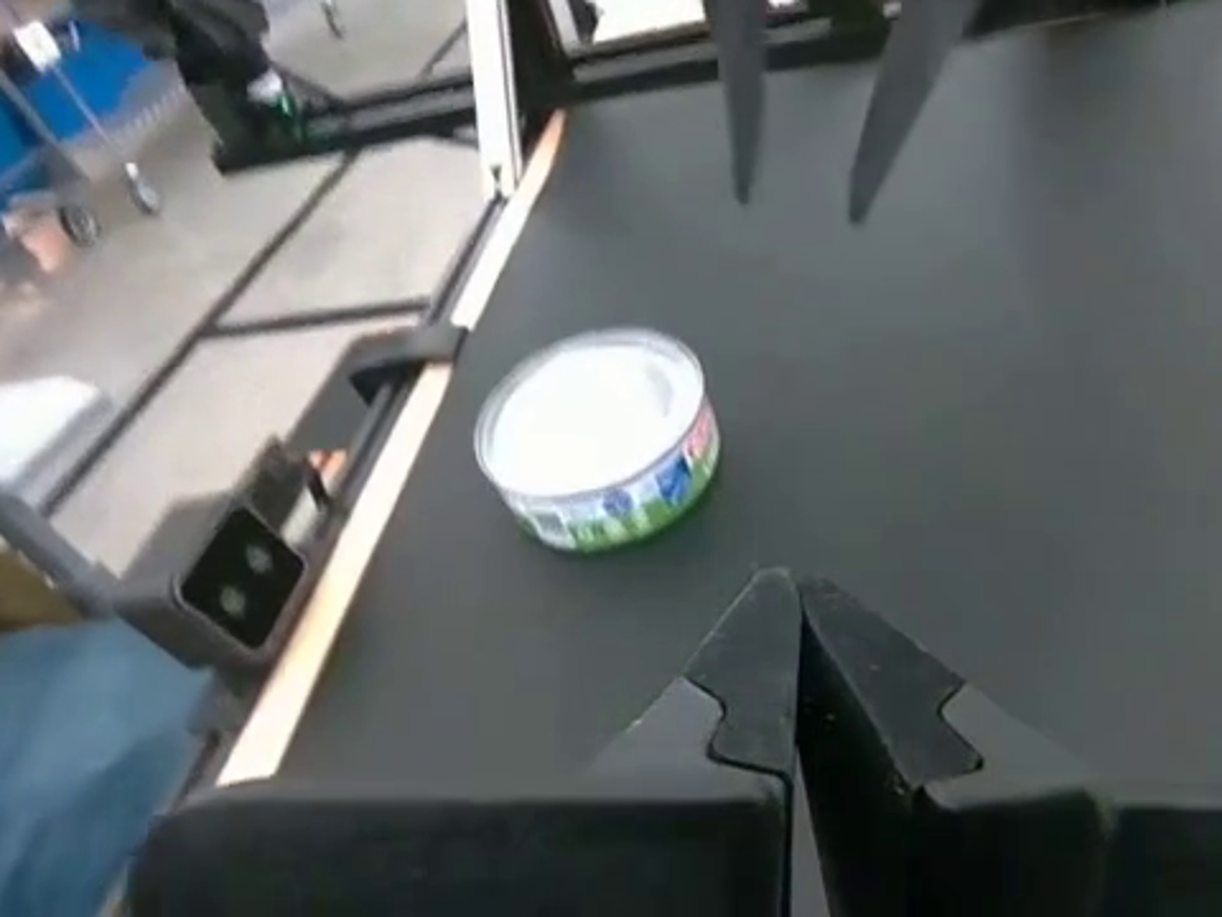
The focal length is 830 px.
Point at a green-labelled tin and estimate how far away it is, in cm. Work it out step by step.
Position in the image: (596, 429)
Endpoints: (484, 472), (710, 410)
Size in the image = √((710 − 484)² + (472 − 410)²) = 234 px
Real size ≈ 8.1 cm
Depth = focal length × real size ÷ size in the image = 830 × 8.1 ÷ 234 = 28.7 cm
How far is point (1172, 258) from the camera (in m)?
0.333
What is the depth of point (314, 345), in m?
2.010
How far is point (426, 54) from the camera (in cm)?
306.3
